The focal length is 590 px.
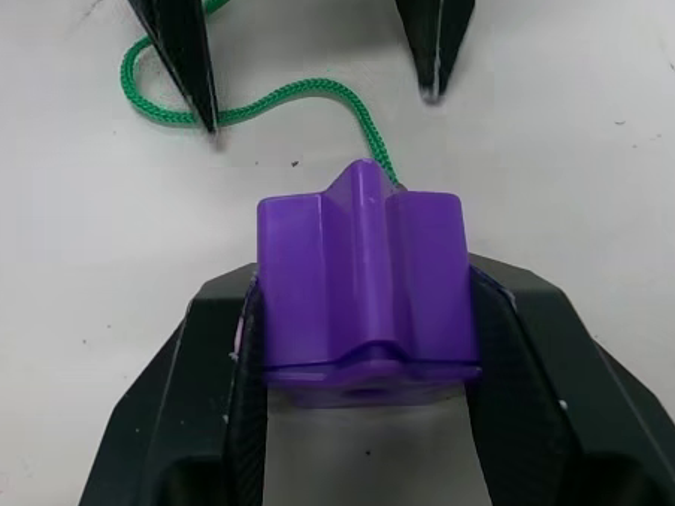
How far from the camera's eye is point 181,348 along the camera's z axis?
68mm

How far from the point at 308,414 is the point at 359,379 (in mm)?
26

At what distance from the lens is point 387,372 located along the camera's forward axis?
0.074 metres

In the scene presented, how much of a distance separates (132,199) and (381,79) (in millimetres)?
59

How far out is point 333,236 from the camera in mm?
84

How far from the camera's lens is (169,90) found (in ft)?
0.414

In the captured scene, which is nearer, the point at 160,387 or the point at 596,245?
the point at 160,387

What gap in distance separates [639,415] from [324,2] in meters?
0.110

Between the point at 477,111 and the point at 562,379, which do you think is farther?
the point at 477,111

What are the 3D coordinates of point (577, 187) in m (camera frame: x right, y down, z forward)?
(0.047, -0.013, 0.119)

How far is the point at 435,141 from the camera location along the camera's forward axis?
122 millimetres

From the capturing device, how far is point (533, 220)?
0.380ft

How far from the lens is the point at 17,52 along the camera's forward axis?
5.17 inches

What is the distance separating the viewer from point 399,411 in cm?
9.9

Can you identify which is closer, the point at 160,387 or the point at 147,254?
the point at 160,387

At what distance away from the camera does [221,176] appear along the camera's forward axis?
0.120 meters

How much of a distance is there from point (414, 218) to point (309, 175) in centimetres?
3.9

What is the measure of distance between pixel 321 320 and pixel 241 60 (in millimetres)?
74

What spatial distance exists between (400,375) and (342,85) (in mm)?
73

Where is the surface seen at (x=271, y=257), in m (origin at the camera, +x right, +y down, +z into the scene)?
(-0.010, 0.001, 0.085)

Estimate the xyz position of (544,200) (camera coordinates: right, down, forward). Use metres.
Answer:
(0.040, -0.010, 0.117)
